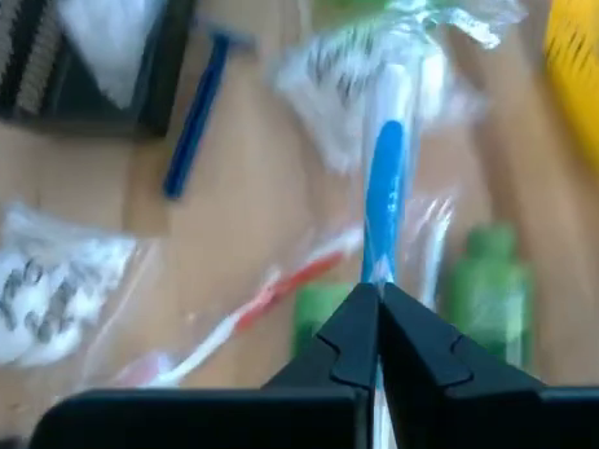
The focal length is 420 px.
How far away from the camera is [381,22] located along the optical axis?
0.238m

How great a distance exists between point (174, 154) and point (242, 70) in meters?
0.069

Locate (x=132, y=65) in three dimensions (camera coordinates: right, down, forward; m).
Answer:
(-0.091, -0.087, 0.240)

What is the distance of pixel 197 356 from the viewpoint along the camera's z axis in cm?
22.2

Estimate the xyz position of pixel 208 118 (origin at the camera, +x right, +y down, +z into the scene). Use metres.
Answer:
(-0.055, -0.065, 0.265)

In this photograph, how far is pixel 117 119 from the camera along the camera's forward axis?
235 mm

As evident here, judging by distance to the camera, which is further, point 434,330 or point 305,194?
point 305,194

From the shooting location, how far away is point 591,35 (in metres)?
0.181

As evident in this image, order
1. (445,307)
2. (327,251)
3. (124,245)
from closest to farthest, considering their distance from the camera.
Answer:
(445,307)
(327,251)
(124,245)

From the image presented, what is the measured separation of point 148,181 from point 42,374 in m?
0.119

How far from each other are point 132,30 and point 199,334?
16.9 centimetres

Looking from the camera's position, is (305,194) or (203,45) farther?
(203,45)

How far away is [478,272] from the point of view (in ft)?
0.609

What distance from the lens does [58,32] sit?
291 mm

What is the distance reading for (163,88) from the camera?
25.8 centimetres

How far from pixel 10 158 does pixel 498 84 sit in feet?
1.003

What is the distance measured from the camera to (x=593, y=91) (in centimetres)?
19.3

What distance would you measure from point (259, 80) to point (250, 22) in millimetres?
46

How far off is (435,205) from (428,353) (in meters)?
0.167

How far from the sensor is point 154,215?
9.99 inches

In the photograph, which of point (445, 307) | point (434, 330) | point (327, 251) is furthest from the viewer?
point (327, 251)

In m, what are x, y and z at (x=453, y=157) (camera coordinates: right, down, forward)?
(0.086, -0.038, 0.228)
